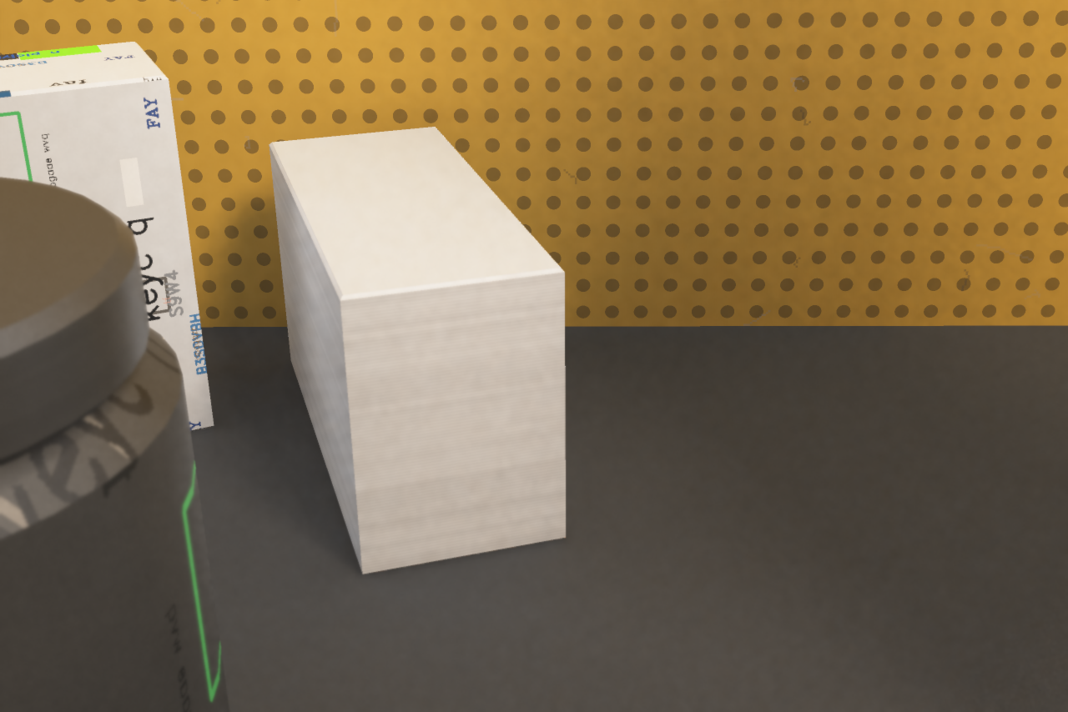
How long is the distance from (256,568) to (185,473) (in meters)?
0.111

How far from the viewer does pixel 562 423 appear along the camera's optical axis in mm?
274

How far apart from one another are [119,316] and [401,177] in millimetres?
161

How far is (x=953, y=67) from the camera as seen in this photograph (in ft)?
1.155

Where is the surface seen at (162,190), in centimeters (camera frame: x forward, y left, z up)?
(30.5, 8.4, 3.8)

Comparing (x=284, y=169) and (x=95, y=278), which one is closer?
(x=95, y=278)

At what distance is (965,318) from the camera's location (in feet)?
1.255

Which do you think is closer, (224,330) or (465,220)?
(465,220)

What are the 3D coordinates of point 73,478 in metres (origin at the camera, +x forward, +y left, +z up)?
(0.149, 0.051, -0.014)

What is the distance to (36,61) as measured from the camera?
1.018ft

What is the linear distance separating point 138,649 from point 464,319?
0.361 feet

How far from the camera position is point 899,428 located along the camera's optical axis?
12.94 inches

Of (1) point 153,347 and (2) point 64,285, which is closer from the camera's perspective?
(2) point 64,285

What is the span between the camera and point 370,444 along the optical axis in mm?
263

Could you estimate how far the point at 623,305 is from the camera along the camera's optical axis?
384 mm

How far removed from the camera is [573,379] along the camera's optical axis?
1.167 feet

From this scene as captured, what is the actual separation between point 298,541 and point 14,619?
0.468 feet
